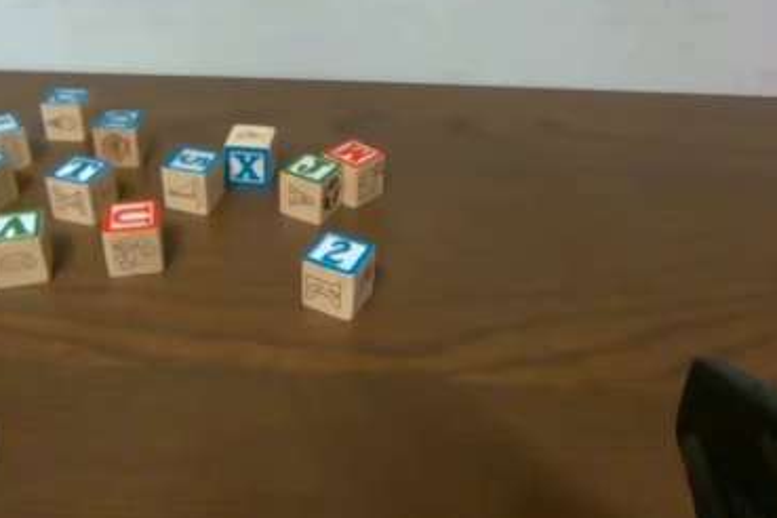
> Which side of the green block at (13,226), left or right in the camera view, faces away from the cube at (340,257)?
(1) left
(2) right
1
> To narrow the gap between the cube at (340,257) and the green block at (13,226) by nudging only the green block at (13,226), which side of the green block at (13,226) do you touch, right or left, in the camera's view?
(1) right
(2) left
2
